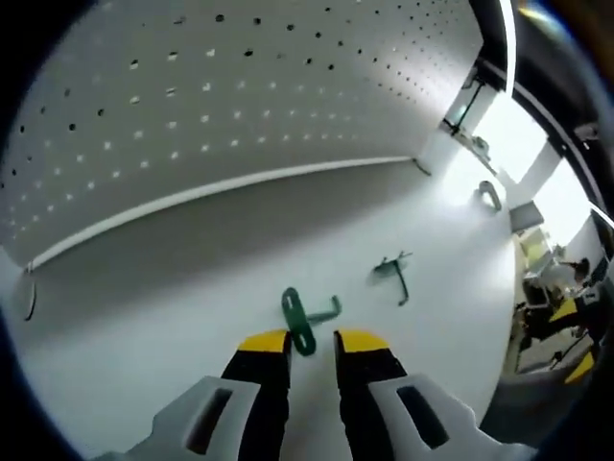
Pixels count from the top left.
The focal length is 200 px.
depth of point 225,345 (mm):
105
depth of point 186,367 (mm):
88
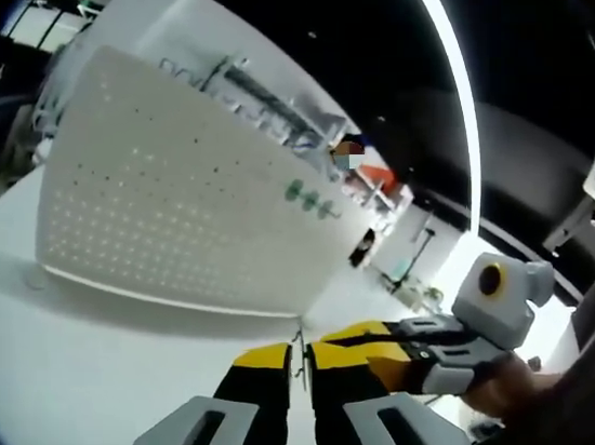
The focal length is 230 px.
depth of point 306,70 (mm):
2724
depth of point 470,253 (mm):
4121
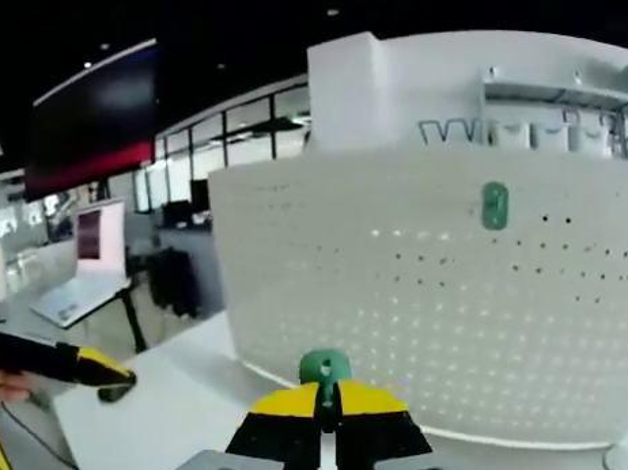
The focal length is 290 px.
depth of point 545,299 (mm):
214
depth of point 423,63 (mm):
2313
